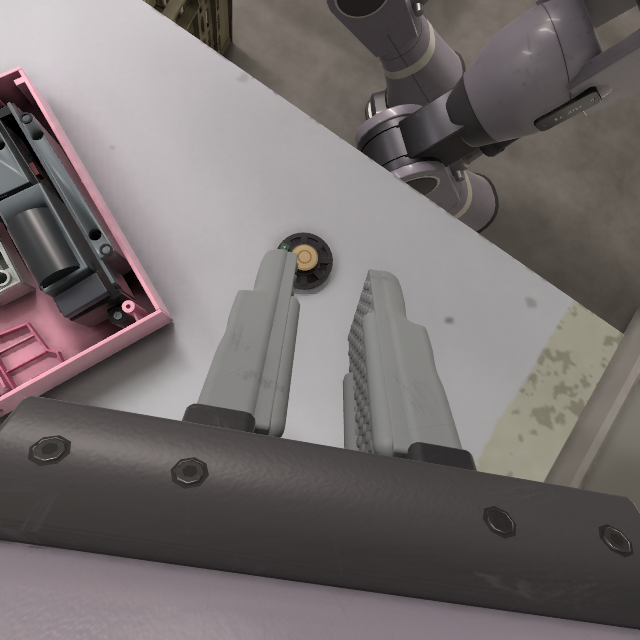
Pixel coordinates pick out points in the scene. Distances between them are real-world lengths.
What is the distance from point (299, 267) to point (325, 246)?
19 mm

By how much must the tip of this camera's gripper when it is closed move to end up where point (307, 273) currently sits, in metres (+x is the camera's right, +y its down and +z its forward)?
(-0.008, -0.015, 0.067)

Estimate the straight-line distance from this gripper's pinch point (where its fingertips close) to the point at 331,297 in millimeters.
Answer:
72

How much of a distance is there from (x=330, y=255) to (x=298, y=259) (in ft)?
0.06

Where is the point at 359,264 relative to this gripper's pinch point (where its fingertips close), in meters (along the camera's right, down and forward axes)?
(0.018, -0.020, 0.076)

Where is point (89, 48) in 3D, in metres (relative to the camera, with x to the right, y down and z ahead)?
(-0.120, -0.142, 0.236)

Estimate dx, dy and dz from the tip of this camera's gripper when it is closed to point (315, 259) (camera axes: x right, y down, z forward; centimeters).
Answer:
(-0.4, -2.1, 6.5)

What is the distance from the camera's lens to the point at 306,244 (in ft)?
0.72

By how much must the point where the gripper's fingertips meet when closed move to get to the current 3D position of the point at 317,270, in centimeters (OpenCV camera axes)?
(-0.3, -1.6, 6.9)

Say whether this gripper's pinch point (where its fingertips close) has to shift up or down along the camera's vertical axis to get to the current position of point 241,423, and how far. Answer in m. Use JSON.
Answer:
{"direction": "down", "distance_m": 0.026}

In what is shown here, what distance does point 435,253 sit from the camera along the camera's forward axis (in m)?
0.23

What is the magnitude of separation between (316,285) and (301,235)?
0.087 ft

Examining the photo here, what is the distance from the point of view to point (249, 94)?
0.24m

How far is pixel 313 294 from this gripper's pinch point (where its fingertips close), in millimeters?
71

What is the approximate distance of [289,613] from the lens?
47 millimetres

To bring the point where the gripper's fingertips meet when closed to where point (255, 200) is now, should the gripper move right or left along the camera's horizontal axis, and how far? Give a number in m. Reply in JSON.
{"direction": "left", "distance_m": 0.034}

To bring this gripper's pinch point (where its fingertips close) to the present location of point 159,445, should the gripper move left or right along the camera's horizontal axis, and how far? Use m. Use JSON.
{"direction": "left", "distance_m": 0.023}

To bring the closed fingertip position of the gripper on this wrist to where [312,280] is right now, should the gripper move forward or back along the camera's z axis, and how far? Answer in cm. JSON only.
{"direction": "forward", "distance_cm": 7.1}

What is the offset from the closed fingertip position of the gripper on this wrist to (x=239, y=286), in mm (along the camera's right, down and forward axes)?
(-41, -8, 68)

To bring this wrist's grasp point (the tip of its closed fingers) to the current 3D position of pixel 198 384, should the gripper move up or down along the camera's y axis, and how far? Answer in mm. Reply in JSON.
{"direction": "down", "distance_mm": 38}
